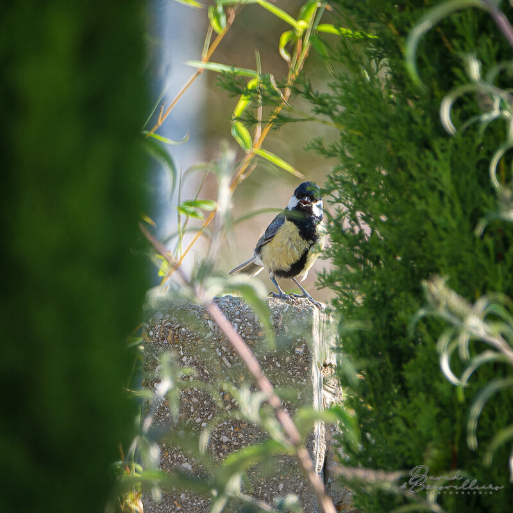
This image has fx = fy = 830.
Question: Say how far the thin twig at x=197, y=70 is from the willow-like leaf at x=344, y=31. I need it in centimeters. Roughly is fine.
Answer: 19 cm.

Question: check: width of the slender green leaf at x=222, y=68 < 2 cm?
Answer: Yes.

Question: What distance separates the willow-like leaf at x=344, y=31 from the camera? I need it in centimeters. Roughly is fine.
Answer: 69 cm.

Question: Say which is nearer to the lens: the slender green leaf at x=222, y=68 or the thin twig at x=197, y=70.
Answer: The slender green leaf.

